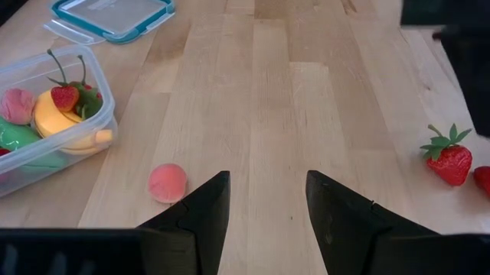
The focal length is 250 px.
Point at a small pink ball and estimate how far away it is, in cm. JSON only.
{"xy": [167, 180], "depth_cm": 20.1}
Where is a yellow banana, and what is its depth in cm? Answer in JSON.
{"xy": [53, 121], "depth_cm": 22.4}
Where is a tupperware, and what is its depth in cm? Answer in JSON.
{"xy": [29, 163], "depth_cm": 20.1}
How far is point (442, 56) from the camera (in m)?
0.320
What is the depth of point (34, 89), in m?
0.260
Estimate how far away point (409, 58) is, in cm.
31.8
